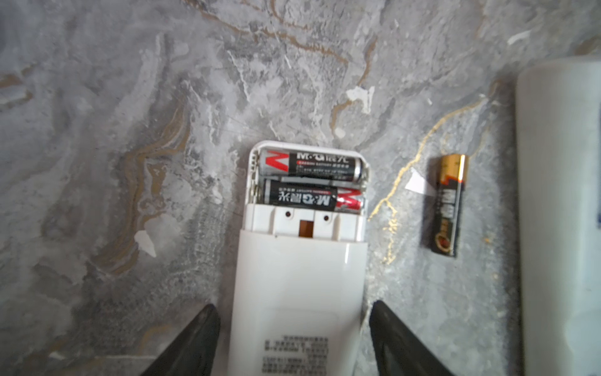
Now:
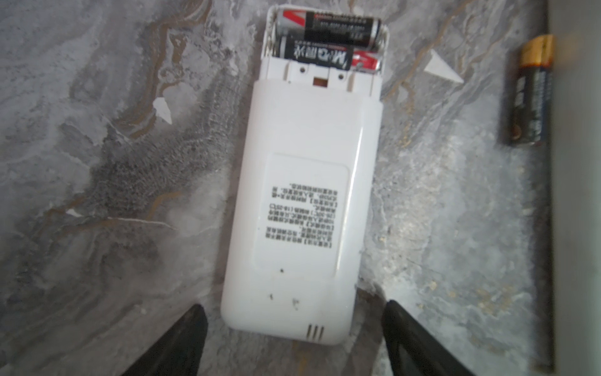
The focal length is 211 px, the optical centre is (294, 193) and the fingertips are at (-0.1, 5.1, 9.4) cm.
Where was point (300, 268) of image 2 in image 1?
out of view
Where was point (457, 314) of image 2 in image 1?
out of view
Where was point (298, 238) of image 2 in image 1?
out of view
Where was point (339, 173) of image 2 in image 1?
[328, 320]
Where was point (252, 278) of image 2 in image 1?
out of view
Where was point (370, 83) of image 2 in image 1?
[355, 224]
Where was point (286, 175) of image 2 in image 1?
[277, 327]
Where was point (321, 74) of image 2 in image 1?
[307, 216]
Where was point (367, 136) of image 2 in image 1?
[353, 280]
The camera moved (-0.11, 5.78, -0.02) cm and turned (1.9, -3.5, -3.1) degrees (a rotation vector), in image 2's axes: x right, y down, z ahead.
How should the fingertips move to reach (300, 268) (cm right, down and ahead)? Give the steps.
In image 1: out of view, so can't triangulate
Estimated depth ≈ 8.4 cm
Right of the camera ≈ 0.3 cm
Down from the camera ≈ 2.8 cm
Offset = (right, down, depth) - fingertips = (0.3, 2.8, 8.4) - (-0.1, 5.1, 9.4) = (0.4, -2.3, -1.0) cm
Would closing now pinch that exact spot? no
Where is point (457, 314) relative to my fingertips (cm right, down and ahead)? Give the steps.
In image 1: out of view, so can't triangulate
Estimated depth ≈ 9.7 cm
Right of the camera ≈ 7.6 cm
Down from the camera ≈ 5.2 cm
Offset = (right, down, depth) - fingertips = (7.6, 5.2, 9.7) - (-0.1, 5.1, 9.4) = (7.7, 0.1, 0.3) cm
Would closing now pinch that exact spot? no
